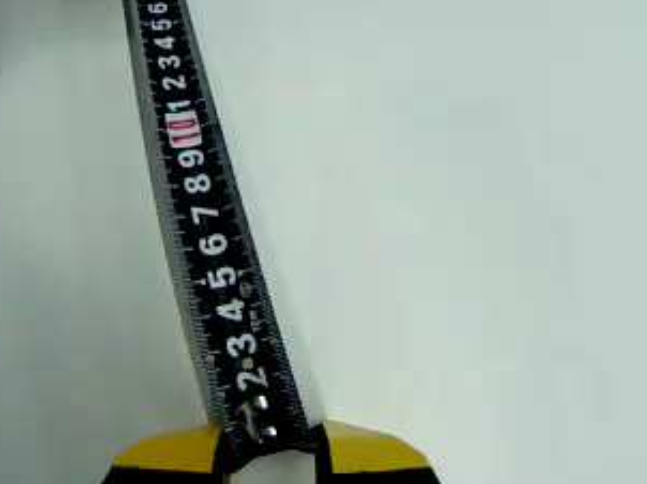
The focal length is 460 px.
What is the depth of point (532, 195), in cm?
14.8
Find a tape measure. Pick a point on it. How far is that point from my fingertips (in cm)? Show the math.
Where the fingertips would meet: pixel (274, 422), depth ≈ 12.5 cm
Tape measure: pixel (221, 283), depth ≈ 12.8 cm
Forward = object depth − fingertip depth = 12.8 − 12.5 = 0.3 cm
Right of the fingertips ≈ -1.5 cm
Down from the fingertips ≈ -4.2 cm
Total distance = √(forward² + right² + down²) = √(0.3² + (-1.5)² + (-4.2)²) = 4.5 cm
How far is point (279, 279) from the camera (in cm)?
14.1
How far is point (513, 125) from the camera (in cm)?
15.7
